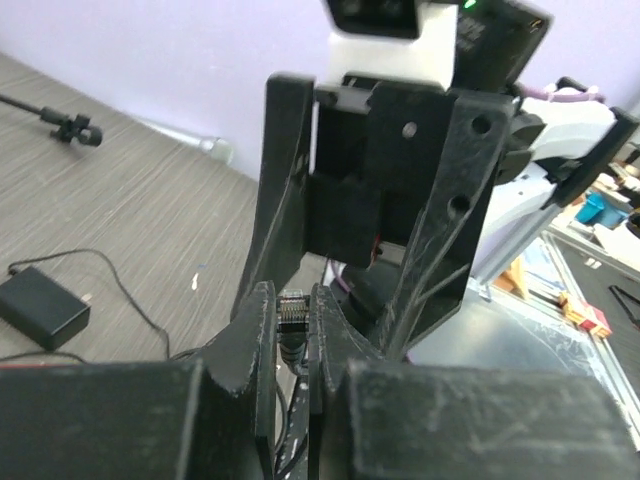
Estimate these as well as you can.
### From the camera's point of view, is the point at (635, 334) more than 140cm away?
Yes.

### Is the point at (489, 42) at less than 40cm from the camera?
Yes.

### How far back from the lens is the point at (274, 129) in centimetres?
20.3cm.

### Which object lies further away from the lens, the point at (29, 273) or the point at (494, 70)?
The point at (29, 273).

### I'd like the distance from the camera to the point at (343, 219). Answer in centimetres.
23.2cm.

### Range to the point at (98, 249) in centimetres?
48.4cm.

